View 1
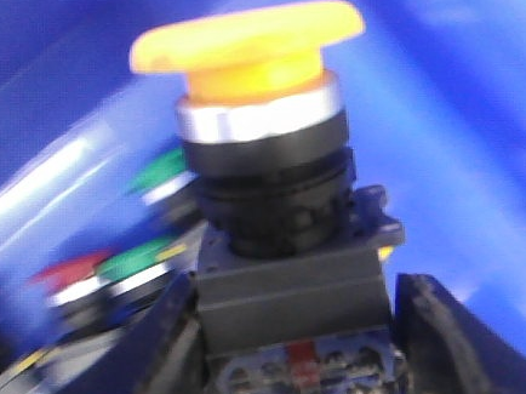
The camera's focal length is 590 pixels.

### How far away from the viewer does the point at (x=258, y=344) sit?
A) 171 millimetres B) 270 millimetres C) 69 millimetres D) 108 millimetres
D

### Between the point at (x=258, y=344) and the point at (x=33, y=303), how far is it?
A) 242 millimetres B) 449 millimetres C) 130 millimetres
A

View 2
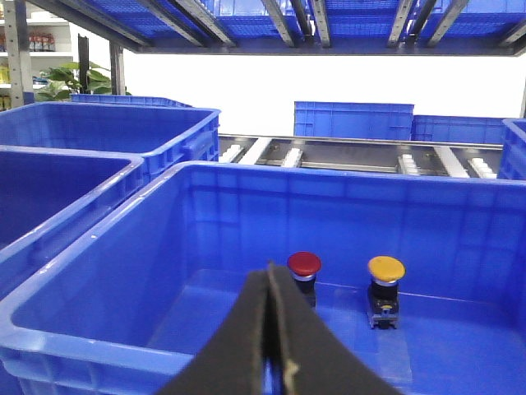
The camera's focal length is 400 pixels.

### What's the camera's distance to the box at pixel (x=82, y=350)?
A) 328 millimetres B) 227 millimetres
B

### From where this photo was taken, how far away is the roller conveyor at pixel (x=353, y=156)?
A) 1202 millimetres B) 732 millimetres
A

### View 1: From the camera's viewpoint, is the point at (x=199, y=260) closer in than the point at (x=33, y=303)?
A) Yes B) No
A

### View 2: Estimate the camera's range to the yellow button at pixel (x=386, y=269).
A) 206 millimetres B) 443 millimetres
B

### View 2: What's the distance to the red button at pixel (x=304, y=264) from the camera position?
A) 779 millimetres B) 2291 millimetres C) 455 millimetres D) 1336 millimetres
C

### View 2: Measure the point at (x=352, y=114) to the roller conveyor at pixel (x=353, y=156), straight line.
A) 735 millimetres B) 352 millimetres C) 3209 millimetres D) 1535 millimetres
B

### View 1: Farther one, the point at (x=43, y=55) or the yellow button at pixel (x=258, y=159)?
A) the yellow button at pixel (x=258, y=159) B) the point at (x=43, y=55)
B

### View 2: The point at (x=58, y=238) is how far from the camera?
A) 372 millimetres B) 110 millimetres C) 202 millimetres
A

